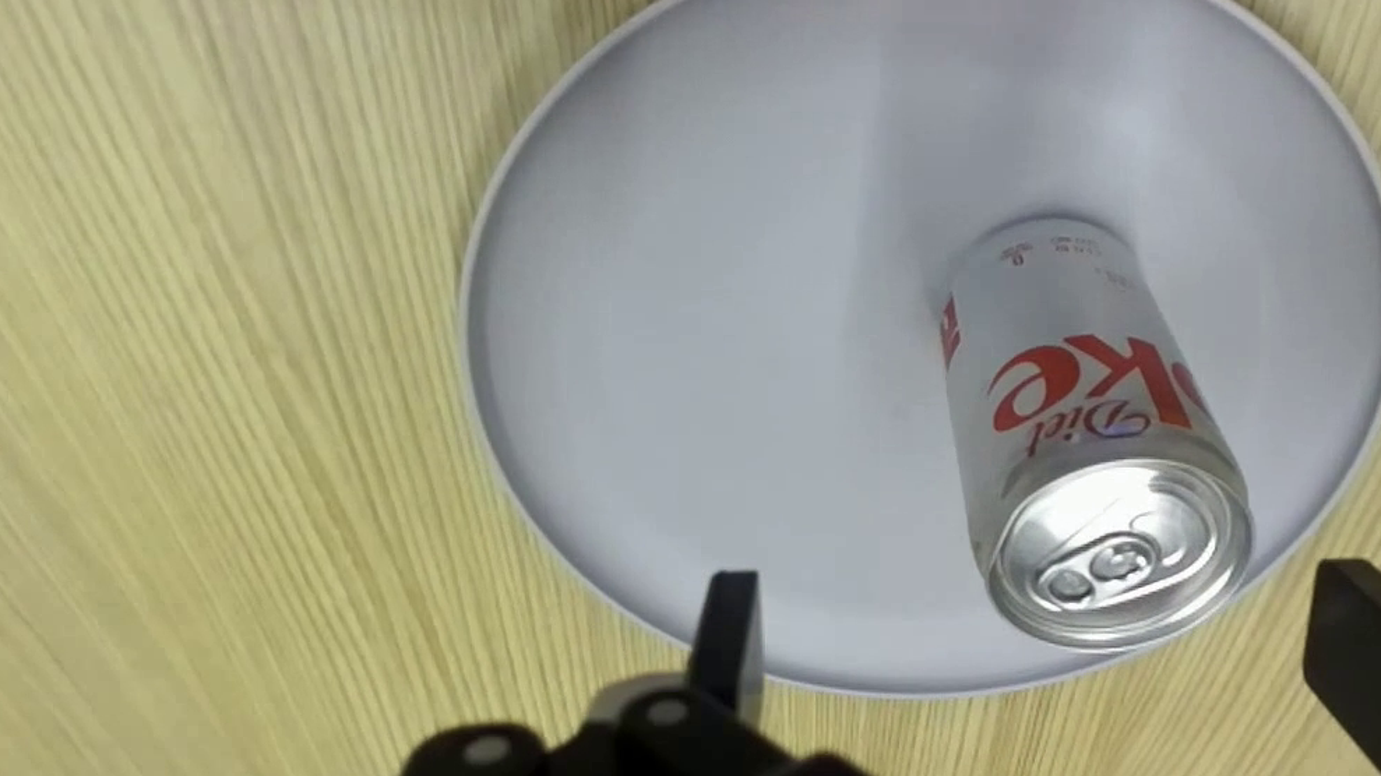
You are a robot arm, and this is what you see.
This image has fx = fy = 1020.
The real width of the silver cylindrical metal can is roughly 5.3 centimetres.
Looking at the round grey plate and the silver cylindrical metal can, the one further back is the round grey plate.
